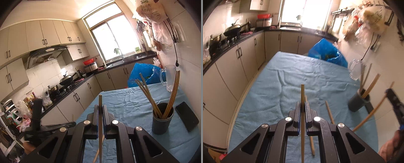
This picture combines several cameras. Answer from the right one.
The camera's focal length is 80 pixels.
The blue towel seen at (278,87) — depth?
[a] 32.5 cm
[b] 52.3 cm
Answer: [a]
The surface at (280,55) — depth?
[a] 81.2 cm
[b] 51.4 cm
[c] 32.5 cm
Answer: [b]
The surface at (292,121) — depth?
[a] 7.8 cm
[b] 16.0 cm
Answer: [a]
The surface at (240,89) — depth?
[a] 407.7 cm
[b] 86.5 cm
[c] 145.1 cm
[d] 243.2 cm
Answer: [b]
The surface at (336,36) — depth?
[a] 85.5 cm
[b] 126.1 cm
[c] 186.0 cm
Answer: [b]
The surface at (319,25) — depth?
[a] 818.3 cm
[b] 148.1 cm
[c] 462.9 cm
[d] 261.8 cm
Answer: [b]
